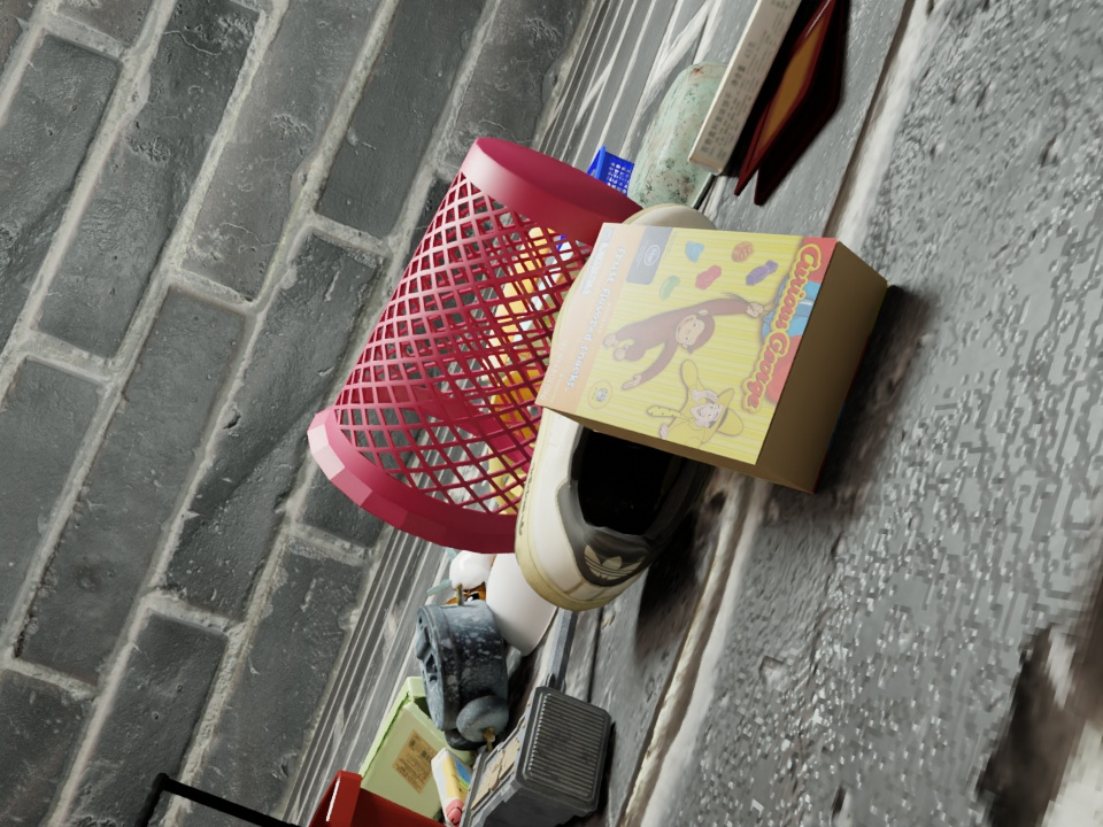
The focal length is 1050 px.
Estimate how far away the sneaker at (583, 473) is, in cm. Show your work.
Opposite edges: (680, 204), (577, 610)
Physical size across the line of sight ≈ 21.9 cm
Size in the image = √((680 - 577)² + (610 - 204)²) = 419 px
Depth = focal length × physical size / size in the image = 1050 × 21.9 / 419 = 54.9 cm
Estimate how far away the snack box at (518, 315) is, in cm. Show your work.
Opposite edges: (542, 229), (497, 378)
Physical size across the line of sight ≈ 16.6 cm
Size in the image = √((542 - 497)² + (378 - 229)²) = 156 px
Depth = focal length × physical size / size in the image = 1050 × 16.6 / 156 = 111.7 cm
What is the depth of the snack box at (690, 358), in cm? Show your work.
Opposite edges: (569, 291), (855, 374)
Physical size across the line of sight ≈ 12.5 cm
Size in the image = √((855 - 569)² + (374 - 291)²) = 298 px
Depth = focal length × physical size / size in the image = 1050 × 12.5 / 298 = 44.0 cm
